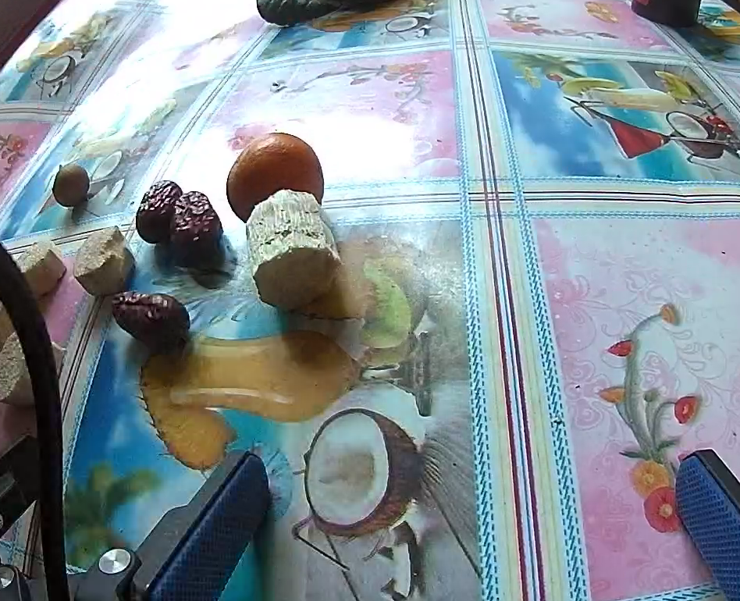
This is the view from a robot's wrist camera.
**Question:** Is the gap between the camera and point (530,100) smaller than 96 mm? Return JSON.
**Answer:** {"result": false}

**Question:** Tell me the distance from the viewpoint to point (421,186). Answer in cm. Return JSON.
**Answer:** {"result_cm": 17.7}

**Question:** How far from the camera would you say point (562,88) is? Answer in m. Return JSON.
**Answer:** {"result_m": 0.212}

